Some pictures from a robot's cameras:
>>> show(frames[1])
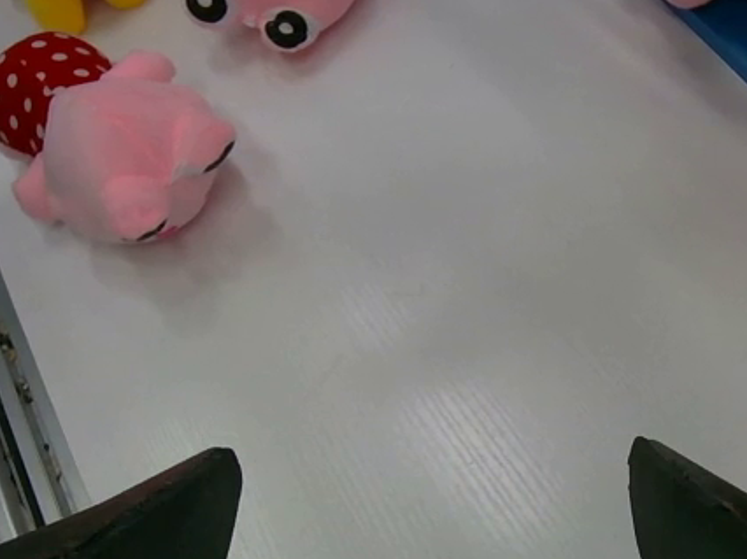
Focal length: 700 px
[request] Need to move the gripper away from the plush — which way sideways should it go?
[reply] right
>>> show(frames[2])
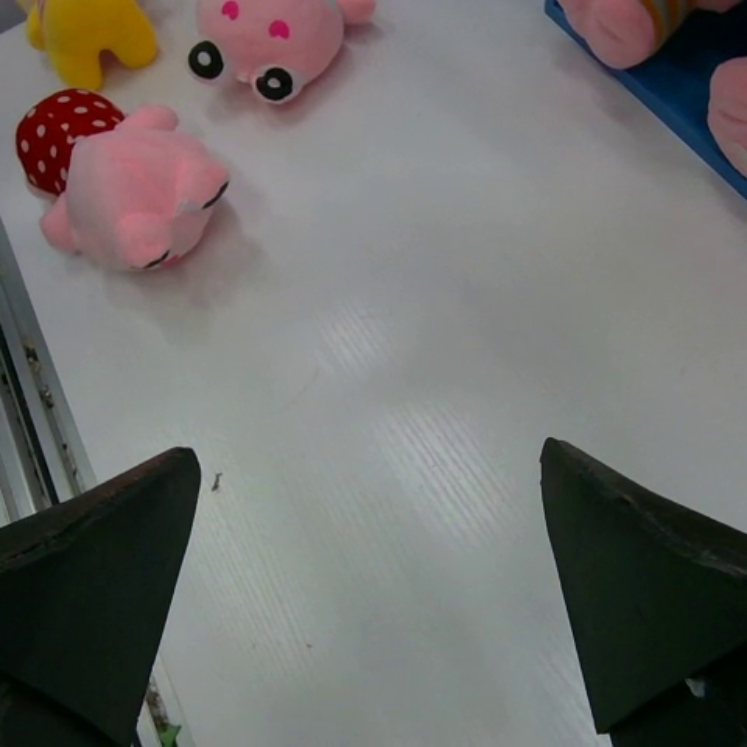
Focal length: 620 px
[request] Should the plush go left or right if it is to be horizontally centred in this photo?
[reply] right
